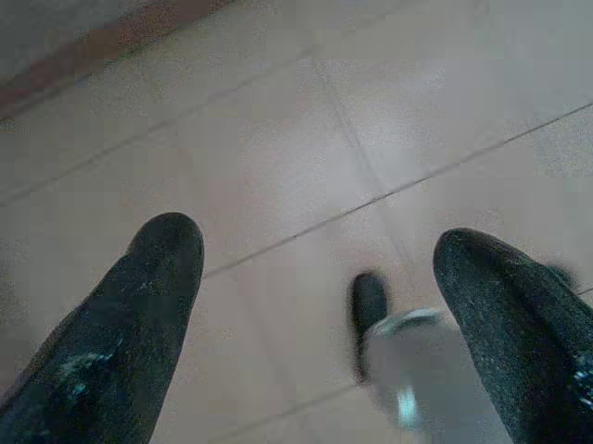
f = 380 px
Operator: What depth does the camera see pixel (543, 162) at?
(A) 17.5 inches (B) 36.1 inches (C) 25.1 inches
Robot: C
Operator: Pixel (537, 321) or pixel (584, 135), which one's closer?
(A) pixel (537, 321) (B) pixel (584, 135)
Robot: A
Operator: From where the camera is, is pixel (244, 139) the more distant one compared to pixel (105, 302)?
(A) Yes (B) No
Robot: A
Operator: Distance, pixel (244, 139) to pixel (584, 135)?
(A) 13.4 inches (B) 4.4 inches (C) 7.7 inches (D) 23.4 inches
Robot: D
